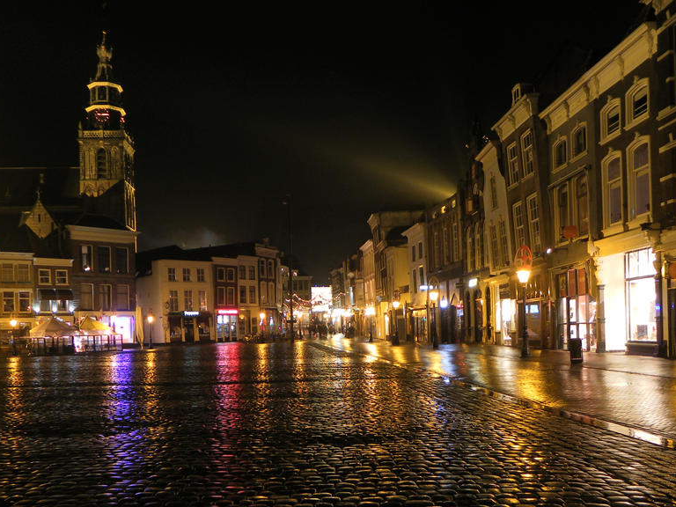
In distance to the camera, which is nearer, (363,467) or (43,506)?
(43,506)

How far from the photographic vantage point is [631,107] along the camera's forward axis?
26.0m

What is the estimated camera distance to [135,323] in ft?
243

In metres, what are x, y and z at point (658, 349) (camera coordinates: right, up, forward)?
(9.96, -3.00, 23.84)

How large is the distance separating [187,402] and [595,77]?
69.3ft

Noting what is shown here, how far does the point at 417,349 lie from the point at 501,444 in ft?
96.8

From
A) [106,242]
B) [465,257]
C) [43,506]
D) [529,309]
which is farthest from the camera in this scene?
[106,242]

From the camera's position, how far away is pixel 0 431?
33.9ft

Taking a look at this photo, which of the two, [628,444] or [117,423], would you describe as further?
[117,423]

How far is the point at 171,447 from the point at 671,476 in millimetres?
5235

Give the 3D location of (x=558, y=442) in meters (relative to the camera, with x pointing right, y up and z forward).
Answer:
(2.53, -2.17, 8.76)

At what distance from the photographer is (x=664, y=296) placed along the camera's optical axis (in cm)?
2380

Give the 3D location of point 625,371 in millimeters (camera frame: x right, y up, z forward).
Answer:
(6895, -2843, 18398)

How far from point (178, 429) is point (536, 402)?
5.93 metres

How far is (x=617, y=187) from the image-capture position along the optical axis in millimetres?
27344

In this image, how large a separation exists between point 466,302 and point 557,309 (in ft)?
49.8

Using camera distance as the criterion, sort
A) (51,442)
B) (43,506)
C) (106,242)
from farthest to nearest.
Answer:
(106,242), (51,442), (43,506)

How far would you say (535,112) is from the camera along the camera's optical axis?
3458cm

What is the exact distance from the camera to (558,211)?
32.8m

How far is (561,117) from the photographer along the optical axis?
32.4m

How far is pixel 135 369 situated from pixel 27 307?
4295 cm

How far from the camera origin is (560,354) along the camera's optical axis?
2834 centimetres

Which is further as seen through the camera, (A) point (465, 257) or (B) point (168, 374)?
(A) point (465, 257)
